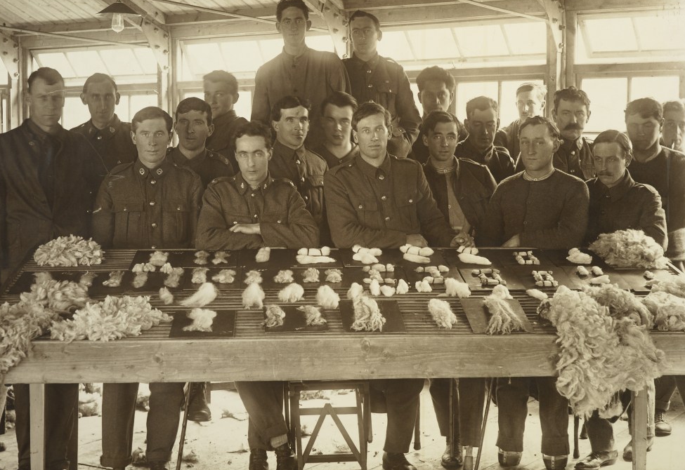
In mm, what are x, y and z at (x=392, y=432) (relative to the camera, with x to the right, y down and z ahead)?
(266, 1053, 3617)

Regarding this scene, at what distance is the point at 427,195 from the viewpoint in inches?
160

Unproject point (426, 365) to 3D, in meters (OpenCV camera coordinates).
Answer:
(0.38, 0.60, 3.10)

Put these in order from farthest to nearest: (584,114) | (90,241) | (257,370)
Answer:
(584,114), (90,241), (257,370)

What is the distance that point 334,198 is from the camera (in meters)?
3.92

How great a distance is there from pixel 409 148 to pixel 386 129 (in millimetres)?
684

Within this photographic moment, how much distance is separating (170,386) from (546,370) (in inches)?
73.8

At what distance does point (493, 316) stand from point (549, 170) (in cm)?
124

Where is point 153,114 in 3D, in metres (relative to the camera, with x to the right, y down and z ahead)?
(-1.11, -0.70, 3.98)

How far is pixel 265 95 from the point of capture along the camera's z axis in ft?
15.5

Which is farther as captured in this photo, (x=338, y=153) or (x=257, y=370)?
(x=338, y=153)

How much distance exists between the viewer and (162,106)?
5066mm

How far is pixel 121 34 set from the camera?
502 centimetres

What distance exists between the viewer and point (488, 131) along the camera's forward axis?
4.60 m

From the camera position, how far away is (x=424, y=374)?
3.10 m

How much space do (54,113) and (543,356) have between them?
3.14 metres

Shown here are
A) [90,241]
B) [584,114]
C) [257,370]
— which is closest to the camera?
[257,370]

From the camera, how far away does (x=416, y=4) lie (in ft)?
19.5

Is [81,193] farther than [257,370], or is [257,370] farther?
[81,193]

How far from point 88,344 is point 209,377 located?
56 cm

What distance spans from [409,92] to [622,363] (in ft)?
8.56

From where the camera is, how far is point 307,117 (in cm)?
428

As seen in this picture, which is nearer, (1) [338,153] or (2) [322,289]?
(2) [322,289]
